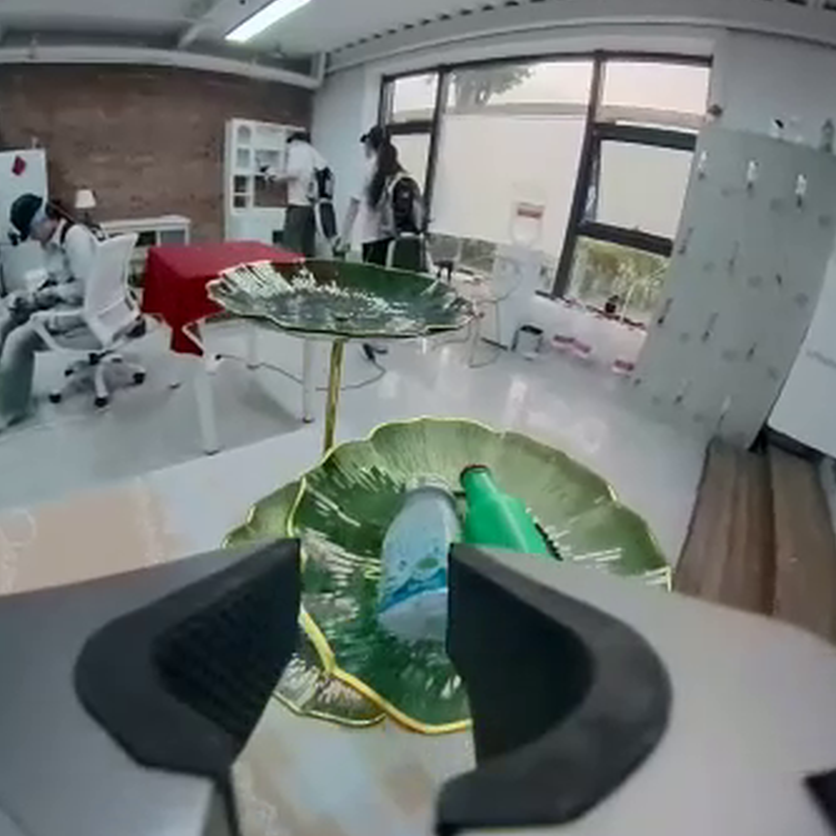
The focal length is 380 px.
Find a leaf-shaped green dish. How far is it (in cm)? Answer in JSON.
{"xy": [321, 299], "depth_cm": 27.1}
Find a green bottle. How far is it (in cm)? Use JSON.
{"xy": [499, 521], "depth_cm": 18.0}
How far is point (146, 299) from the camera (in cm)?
175.9
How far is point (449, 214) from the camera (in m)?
3.92
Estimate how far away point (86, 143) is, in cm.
318.4
